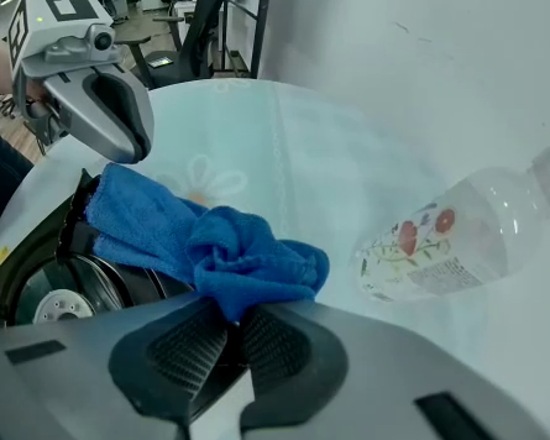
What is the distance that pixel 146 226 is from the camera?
0.369 ft

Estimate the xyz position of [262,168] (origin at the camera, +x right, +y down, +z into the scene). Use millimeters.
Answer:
(-18, -79, 281)

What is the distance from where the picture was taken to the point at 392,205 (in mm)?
318

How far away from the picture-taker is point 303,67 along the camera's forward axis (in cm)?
82.6

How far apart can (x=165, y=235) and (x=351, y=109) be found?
1.687ft

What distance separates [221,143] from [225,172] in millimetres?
62

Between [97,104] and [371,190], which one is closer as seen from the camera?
[97,104]

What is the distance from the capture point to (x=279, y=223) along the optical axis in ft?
0.825

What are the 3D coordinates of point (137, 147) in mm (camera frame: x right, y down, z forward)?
(-105, -55, 112)

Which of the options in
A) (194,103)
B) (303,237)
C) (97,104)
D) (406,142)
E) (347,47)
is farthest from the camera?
(347,47)

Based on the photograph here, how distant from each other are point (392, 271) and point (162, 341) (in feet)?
0.611

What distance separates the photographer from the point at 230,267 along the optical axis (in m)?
0.090

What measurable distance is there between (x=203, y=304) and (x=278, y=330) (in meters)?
0.037

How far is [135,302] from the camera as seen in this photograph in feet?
0.337

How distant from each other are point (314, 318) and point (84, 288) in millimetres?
157

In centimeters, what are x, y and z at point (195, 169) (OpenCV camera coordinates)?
(-11.7, -7.4, 25.3)

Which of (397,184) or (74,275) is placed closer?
(74,275)

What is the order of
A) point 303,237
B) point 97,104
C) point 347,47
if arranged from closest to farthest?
point 97,104
point 303,237
point 347,47

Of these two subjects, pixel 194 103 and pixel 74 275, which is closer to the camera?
pixel 74 275

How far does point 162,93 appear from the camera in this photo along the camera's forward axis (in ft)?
1.022

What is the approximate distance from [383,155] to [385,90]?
0.311 metres

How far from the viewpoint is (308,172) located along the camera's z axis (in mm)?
301

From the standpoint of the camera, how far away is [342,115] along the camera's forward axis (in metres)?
0.406
